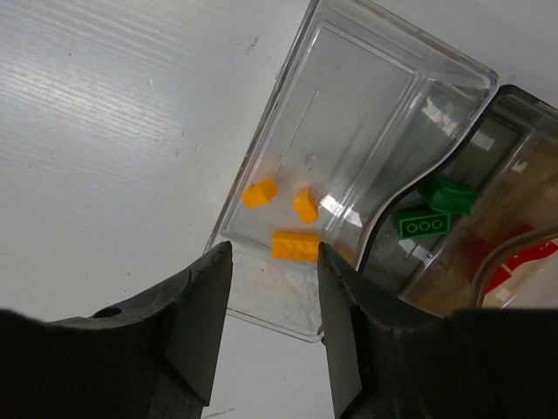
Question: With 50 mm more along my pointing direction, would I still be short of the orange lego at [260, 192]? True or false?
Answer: true

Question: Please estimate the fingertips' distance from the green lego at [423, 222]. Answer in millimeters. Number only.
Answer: 118

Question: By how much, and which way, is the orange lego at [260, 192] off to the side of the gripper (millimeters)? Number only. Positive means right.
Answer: -11

